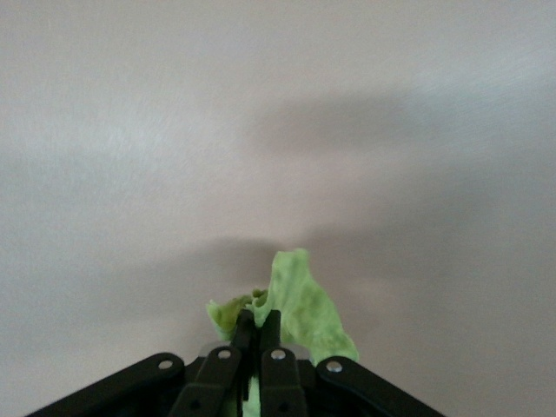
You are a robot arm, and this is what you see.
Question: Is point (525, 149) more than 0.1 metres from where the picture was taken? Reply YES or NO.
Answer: YES

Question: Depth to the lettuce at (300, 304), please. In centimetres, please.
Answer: 15.8

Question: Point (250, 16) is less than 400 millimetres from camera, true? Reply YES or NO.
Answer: YES

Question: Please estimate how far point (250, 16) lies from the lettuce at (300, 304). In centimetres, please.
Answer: 16.6

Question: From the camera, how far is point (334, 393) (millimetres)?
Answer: 104

